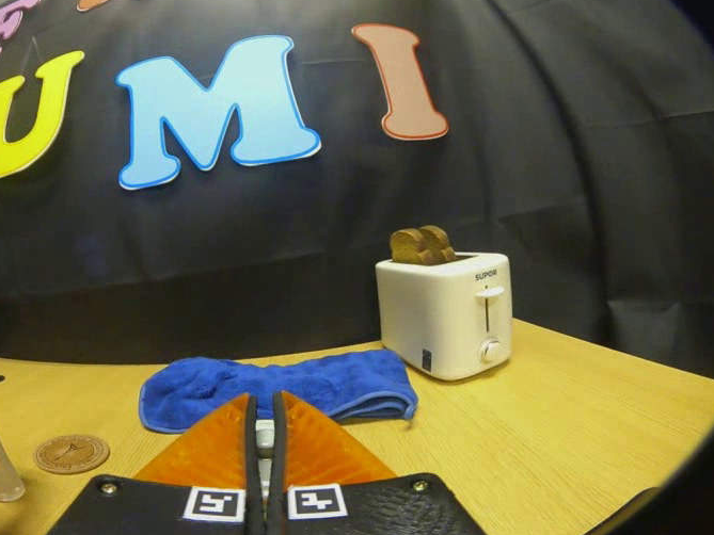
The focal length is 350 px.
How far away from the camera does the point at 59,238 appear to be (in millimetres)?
442

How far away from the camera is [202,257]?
52.5 centimetres

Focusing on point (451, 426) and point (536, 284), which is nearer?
point (451, 426)

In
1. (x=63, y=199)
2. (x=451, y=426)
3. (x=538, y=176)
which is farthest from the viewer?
(x=538, y=176)

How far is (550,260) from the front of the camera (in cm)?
64.5

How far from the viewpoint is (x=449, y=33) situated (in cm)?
67.9

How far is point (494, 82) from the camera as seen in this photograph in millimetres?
662

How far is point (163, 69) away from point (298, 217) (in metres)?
0.442

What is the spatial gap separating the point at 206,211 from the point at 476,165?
1.848 feet

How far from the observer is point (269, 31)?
1.793ft

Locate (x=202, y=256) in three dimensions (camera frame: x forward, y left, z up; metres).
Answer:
(0.525, 0.258, 0.020)

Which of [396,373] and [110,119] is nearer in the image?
[396,373]

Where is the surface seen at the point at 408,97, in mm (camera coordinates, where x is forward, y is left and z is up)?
(637, -133, 400)

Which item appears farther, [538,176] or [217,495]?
[538,176]

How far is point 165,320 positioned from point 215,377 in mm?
211

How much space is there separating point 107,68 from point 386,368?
2.658 feet

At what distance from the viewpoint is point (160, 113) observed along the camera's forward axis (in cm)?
48.1

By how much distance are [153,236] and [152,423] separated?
36.1 centimetres

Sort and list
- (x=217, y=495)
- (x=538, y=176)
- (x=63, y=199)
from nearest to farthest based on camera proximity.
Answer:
(x=217, y=495) → (x=63, y=199) → (x=538, y=176)

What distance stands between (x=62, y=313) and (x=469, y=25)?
4.107ft

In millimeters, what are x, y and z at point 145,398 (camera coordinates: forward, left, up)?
(327, 244, -190)

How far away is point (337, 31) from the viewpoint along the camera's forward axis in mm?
592

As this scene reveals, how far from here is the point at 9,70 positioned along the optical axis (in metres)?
0.337
